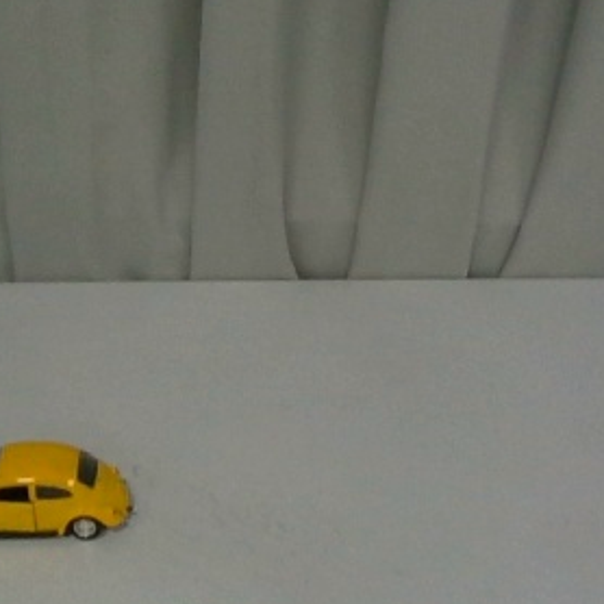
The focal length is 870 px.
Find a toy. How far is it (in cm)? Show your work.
Location: (40, 487)
Edges: (30, 441), (31, 535)
Size in the image = √((31 − 30)² + (535 − 441)²) = 94 px
Physical size ≈ 4.8 cm
Depth = focal length × physical size / size in the image = 870 × 4.8 / 94 = 44.4 cm
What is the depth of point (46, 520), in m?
0.44
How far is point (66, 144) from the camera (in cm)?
60.7
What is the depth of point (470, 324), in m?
0.67
